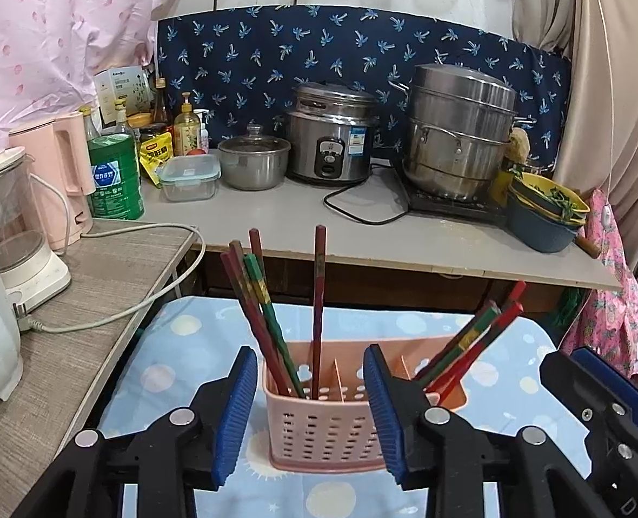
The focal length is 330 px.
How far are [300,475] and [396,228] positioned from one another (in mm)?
548

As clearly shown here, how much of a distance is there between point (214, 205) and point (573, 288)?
40.42 inches

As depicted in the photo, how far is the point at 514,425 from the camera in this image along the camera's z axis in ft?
1.133

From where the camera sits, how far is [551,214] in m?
0.634

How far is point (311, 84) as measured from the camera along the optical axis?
793 millimetres

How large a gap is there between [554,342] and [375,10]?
1182 millimetres

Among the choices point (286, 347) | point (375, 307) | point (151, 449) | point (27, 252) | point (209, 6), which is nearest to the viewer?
point (151, 449)

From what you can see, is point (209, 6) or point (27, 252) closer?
point (27, 252)

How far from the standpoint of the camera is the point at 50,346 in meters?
0.315

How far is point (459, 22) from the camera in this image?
889 mm

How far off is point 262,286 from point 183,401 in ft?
0.742

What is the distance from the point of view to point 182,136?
877 mm

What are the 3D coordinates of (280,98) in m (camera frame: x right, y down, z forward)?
(-0.123, -0.534, 1.010)

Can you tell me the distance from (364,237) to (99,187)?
0.561m

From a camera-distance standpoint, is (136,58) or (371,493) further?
(136,58)

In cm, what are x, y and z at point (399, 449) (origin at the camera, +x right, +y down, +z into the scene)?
(2.0, 4.6, 6.9)

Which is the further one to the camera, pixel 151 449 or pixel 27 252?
pixel 27 252

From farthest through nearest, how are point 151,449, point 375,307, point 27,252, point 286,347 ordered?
point 375,307 > point 27,252 > point 286,347 > point 151,449

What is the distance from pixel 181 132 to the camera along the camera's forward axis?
2.866 feet

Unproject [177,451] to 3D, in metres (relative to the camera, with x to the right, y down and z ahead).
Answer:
(-0.033, 0.045, 0.063)

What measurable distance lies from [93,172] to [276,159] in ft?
1.436

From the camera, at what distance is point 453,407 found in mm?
279

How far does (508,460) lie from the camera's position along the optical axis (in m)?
0.062
